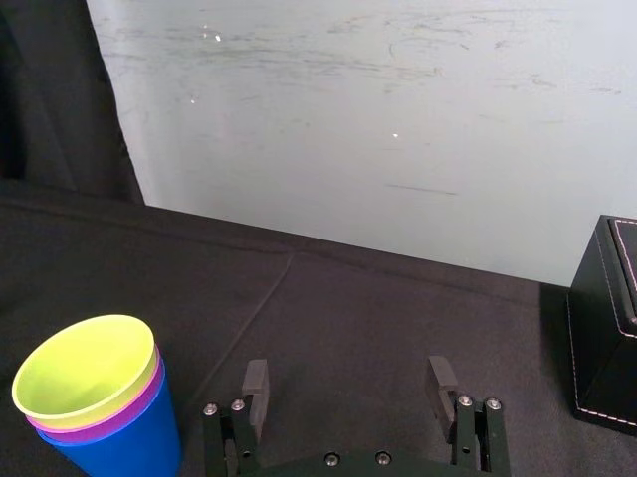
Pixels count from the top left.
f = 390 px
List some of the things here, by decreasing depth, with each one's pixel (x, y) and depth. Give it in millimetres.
black leather box: [602, 298]; 262 mm
yellow plastic cup: [91, 369]; 221 mm
blue plastic cup: [149, 444]; 209 mm
purple plastic cup: [98, 430]; 180 mm

